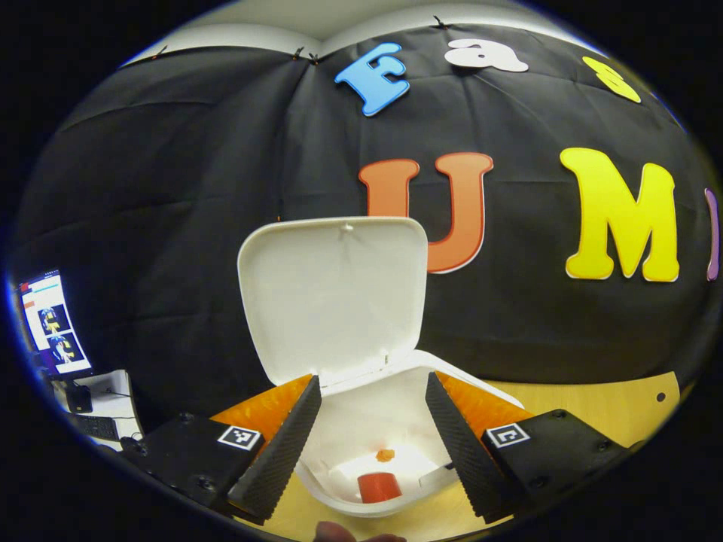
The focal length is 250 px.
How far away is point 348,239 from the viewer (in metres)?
0.213

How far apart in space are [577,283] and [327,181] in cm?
67.4

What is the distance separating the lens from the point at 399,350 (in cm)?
28.4

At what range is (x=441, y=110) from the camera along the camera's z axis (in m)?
0.429

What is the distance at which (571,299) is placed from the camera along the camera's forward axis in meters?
0.342

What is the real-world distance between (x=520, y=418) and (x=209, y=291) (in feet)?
2.387

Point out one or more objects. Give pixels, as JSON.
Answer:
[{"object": "can", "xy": [379, 487]}]

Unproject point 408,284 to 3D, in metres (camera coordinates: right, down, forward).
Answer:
(0.052, 0.017, 0.263)

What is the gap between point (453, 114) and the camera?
16.39 inches

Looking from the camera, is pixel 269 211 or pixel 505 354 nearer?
pixel 505 354

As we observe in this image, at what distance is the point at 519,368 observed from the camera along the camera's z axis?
434 mm

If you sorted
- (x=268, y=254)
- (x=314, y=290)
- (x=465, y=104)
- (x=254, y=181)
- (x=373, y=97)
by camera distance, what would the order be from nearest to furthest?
(x=268, y=254), (x=314, y=290), (x=465, y=104), (x=373, y=97), (x=254, y=181)

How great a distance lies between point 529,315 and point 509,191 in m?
0.292

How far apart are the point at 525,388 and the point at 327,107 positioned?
1084mm

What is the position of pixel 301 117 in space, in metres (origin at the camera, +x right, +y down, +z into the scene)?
(-0.209, -0.580, 0.630)

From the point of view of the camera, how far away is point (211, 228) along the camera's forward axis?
57.3 centimetres

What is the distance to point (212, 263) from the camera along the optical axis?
0.590 m

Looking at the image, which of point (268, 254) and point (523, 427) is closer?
point (523, 427)
